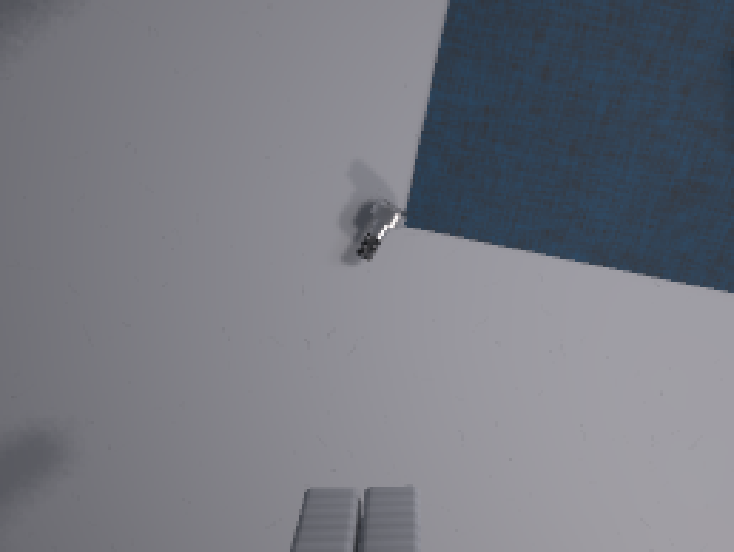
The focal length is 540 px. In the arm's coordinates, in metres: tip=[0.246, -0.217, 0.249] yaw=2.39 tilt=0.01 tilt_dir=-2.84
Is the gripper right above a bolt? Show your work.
Bolt: pixel (379, 229)
Where the gripper would land: (392, 234)
Offset right in the image ~ -0.007 m
Offset up in the image ~ 0.007 m
Image right, in the arm's axes = (cos(yaw), sin(yaw)) = (cos(2.39), sin(2.39)) = (-0.731, 0.683)
Image up, in the arm's axes = (-sin(yaw), cos(yaw)) = (-0.683, -0.731)
Move = offset right * image right + offset up * image up = -0.007 * (-0.731, 0.683) + 0.007 * (-0.683, -0.731) = (0.000, -0.010) m
Target = tip + move = (0.246, -0.217) + (0.000, -0.010) = (0.246, -0.227) m
Length of the move = sqrt(0.000**2 + (-0.010)**2) = 0.010 m
Lined up (within 0.02 m)? 0.010 < 0.02, so yes
